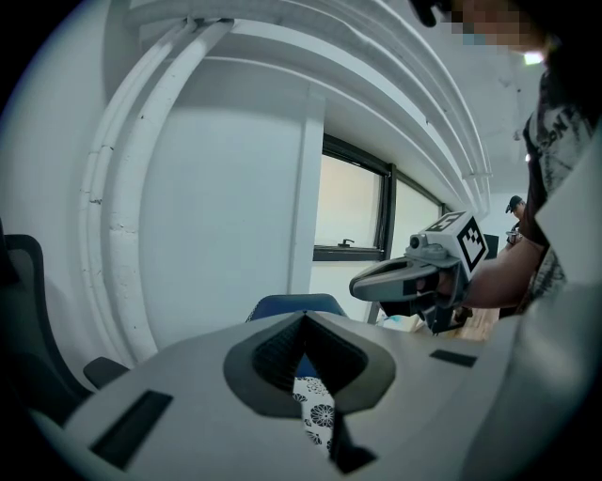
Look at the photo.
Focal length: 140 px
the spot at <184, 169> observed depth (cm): 43.0
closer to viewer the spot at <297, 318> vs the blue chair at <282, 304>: spot at <297, 318>
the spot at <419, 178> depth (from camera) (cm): 127.7
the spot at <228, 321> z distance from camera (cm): 55.4
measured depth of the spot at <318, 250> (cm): 97.8
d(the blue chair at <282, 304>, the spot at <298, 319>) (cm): 38.1
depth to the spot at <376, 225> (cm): 125.0
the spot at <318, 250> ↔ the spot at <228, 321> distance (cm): 69.0
